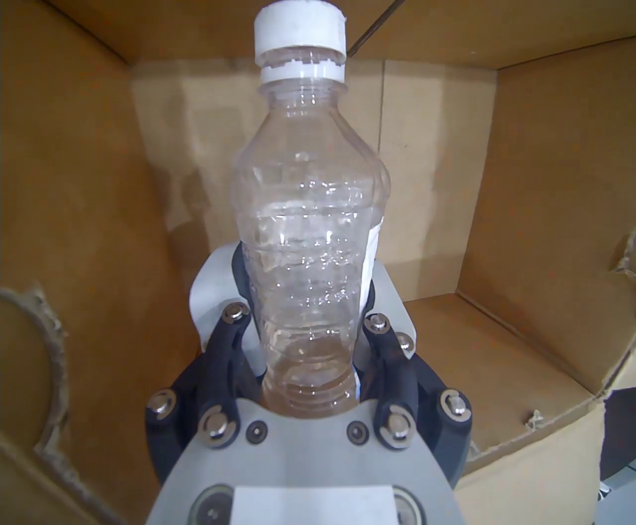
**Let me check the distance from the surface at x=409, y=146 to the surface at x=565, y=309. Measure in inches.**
approx. 8.0 inches

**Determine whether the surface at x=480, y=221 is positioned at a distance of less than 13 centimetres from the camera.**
no

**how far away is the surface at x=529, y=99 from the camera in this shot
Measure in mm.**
approx. 191 millimetres

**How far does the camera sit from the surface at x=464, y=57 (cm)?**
approx. 18.2 centimetres

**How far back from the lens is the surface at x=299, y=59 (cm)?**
approx. 6.7 centimetres

